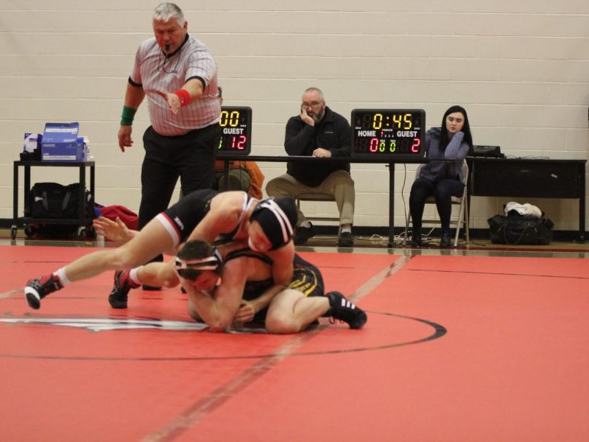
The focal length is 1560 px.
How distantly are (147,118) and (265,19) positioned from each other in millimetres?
1833

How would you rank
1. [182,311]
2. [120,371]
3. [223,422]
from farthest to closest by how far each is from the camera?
[182,311] → [120,371] → [223,422]

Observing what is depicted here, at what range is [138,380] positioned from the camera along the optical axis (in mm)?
4780

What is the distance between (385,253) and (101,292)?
578cm

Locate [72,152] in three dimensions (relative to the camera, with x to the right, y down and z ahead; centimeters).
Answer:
(-227, -71, 1602)

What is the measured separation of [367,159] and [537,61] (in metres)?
3.72

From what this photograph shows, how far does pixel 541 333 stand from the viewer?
22.2 feet

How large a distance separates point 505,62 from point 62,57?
5.24 m

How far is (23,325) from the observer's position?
260 inches

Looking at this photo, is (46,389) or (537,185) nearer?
(46,389)

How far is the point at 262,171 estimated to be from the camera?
1842 centimetres

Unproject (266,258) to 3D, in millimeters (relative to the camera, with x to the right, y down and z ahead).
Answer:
(-117, 158, 6647)

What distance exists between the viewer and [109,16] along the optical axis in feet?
60.8

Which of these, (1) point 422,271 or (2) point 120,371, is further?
(1) point 422,271

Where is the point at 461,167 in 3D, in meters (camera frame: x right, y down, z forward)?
(1.70, -0.54, 15.85)

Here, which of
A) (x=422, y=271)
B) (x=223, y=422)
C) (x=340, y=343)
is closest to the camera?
(x=223, y=422)

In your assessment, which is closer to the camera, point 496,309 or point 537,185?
point 496,309

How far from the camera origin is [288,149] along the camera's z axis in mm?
15768

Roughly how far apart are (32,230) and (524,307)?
29.9 ft

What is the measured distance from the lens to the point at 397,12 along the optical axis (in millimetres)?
18058

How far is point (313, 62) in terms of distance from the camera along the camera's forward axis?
1822 centimetres

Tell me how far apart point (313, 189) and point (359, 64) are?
9.13ft

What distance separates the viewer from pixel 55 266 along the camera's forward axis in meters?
10.9
